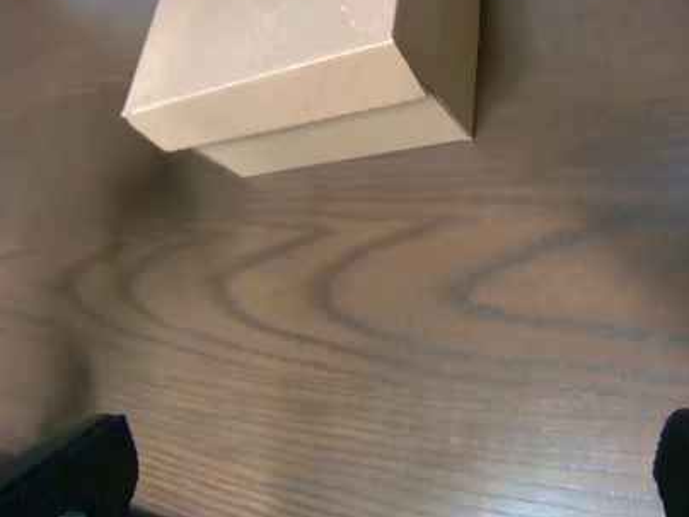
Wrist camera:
For this image, determine the depth of the surface at 568,350. Report lengths in inches.
=> 10.5
depth of the surface at 590,403
Report lengths in inches.
=> 10.0
Estimate the distance between the camera and the surface at 502,260. Report lengths in inches.
=> 11.8
In three-dimensional space, how far apart are the surface at 89,365 and the surface at 333,463? Report lengths in inches.
=> 10.3
Distance of the surface at 502,260 relative to the surface at 568,350? Report lengths in inches.
=> 2.4
